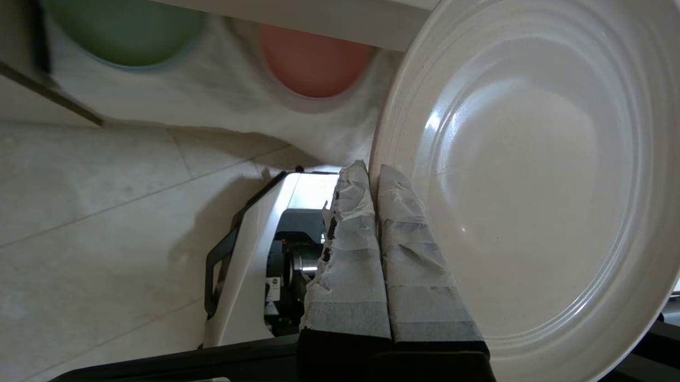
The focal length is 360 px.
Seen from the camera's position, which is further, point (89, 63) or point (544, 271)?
point (89, 63)

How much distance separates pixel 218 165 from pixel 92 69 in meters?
0.529

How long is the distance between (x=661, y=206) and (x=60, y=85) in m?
0.688

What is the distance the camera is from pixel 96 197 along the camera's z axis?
912 millimetres

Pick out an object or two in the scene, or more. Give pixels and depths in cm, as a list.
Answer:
- small cream plate [540,177]: 17.7 cm

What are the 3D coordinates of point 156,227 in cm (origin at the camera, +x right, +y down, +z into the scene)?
(-50.0, 9.9, 97.6)

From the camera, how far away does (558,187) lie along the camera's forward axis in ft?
0.593

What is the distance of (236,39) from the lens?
586 millimetres

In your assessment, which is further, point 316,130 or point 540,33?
point 316,130

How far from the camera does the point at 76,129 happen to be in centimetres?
88.8

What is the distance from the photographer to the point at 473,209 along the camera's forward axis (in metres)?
0.169

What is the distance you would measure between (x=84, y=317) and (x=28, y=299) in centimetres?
12.6

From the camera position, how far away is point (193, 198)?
101.2 centimetres

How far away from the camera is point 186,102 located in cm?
57.6

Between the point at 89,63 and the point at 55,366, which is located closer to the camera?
the point at 89,63

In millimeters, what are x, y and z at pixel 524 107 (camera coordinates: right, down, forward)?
(87, -39, 168)

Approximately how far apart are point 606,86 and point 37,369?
1.239m

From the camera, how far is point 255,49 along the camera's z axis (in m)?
0.586
